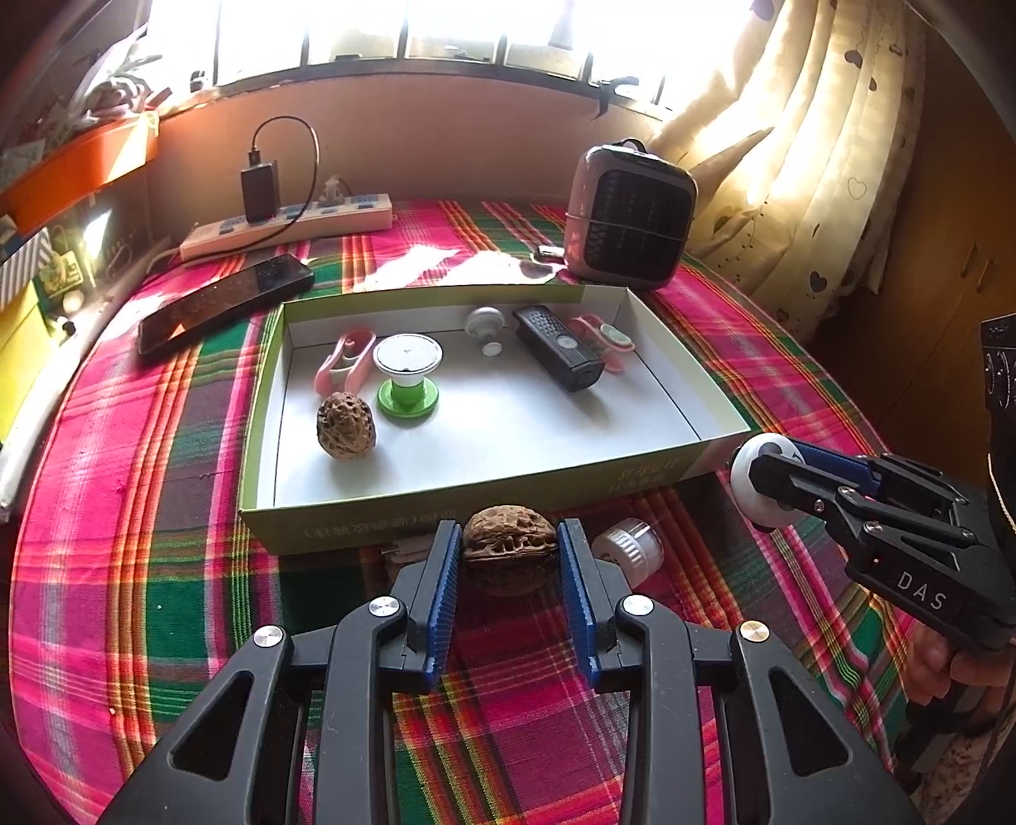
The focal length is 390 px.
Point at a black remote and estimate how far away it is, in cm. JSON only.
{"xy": [569, 362], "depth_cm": 21.4}
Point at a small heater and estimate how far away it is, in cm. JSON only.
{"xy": [633, 202], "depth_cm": 28.1}
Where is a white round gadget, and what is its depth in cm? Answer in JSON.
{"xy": [629, 542], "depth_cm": 14.0}
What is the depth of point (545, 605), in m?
0.14
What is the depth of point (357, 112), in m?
0.37
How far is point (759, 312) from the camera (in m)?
0.40
